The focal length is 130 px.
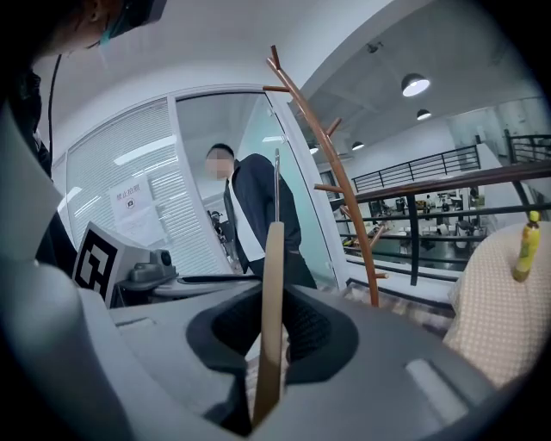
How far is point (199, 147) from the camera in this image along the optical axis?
300.6 cm

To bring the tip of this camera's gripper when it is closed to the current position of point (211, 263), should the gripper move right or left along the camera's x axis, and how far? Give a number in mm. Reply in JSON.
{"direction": "left", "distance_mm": 458}

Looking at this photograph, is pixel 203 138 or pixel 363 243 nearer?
pixel 363 243

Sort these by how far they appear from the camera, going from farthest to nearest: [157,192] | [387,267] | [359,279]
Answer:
1. [359,279]
2. [387,267]
3. [157,192]

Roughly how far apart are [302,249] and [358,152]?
22.291 ft

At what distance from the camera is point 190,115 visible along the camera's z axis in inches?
79.32

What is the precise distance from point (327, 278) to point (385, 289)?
67.9 cm

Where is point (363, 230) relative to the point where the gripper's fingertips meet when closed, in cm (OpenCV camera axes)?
(29.0, -1.8, 26.9)

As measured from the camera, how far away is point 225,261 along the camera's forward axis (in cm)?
88.4

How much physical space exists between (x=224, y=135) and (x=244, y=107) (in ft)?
3.512

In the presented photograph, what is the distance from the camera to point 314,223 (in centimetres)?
134.2

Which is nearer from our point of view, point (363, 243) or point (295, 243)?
point (363, 243)

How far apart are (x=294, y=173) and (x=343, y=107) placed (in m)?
4.556

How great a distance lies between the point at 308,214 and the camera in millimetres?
1369

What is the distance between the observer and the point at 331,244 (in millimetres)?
1297

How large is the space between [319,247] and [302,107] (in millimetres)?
1337

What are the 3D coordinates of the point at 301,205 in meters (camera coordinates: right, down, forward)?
(0.280, -0.155, 1.413)

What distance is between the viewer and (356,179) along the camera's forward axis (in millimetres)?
6512

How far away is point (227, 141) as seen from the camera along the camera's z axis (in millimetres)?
3245

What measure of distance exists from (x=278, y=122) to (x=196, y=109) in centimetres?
222.4

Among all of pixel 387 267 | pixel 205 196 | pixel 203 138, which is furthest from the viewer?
pixel 205 196

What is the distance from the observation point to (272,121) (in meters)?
1.212

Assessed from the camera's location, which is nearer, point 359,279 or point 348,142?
point 359,279

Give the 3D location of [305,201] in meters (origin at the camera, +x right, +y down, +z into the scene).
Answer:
(0.300, -0.191, 1.329)

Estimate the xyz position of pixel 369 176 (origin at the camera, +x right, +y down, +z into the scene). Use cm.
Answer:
(493.2, -228.9, 584.2)

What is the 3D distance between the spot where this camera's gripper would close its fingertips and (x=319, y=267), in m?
1.656

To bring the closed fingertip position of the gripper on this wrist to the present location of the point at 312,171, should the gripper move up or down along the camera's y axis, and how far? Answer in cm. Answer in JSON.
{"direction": "up", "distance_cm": 51.6}
